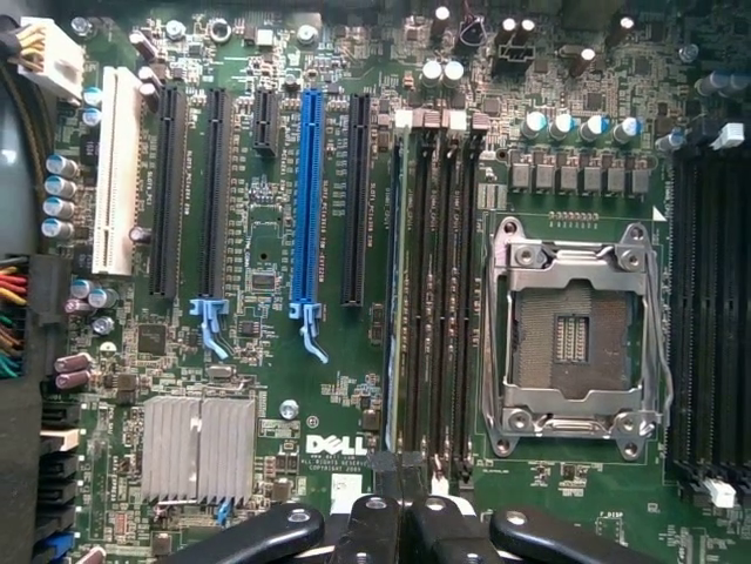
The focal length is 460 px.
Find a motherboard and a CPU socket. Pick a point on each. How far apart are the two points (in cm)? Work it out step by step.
Motherboard: pixel (358, 240), depth ≈ 19.8 cm
CPU socket: pixel (572, 367), depth ≈ 19.9 cm
Gap across the image ≈ 10.7 cm
Depth gap = 19.9 - 19.8 = 0.1 cm
Distance = √(gap across the image² + depth gap²) = √(10.7² + 0.1²) = 10.7 cm
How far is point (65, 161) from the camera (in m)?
0.195
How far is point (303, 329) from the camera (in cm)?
18.7
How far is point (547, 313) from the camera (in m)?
0.200
